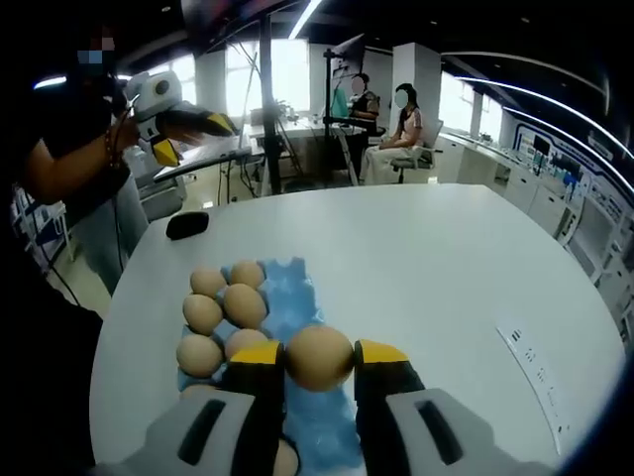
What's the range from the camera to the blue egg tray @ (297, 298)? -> About 0.220 metres.
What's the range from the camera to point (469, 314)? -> About 0.215 metres.
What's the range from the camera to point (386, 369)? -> About 0.073 metres.
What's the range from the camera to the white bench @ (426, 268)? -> About 0.290 metres.
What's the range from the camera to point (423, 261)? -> About 0.303 metres.
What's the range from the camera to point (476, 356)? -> About 0.167 metres.
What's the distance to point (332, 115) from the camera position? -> About 1.400 metres.
